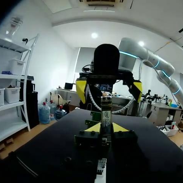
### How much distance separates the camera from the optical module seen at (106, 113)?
0.109m from the camera.

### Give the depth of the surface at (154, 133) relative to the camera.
Looks like 0.337m.

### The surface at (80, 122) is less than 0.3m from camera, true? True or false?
false

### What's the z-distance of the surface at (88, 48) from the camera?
The camera is 3.099m from the surface at (88, 48).

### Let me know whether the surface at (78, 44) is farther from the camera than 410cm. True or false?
false

